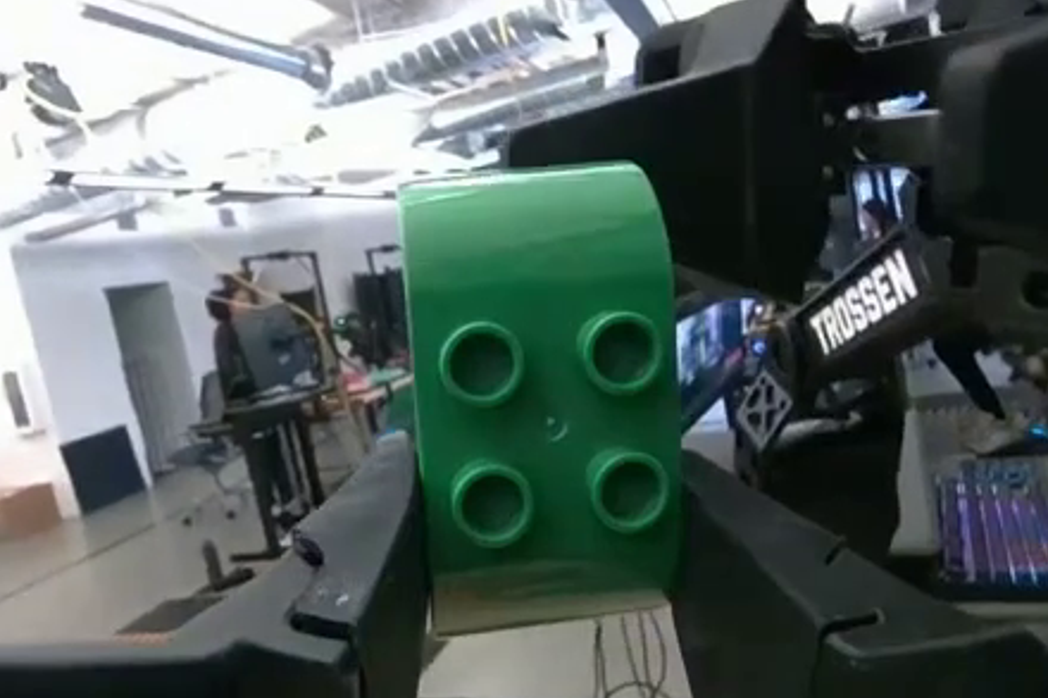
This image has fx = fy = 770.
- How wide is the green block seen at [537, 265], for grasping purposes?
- For the green block seen at [537, 265], the width is 3.0 centimeters.
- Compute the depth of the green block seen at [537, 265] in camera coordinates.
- The green block seen at [537, 265] sits 9.0 centimeters from the camera.
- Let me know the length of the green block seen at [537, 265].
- The physical length of the green block seen at [537, 265] comes to roughly 5.5 centimeters.
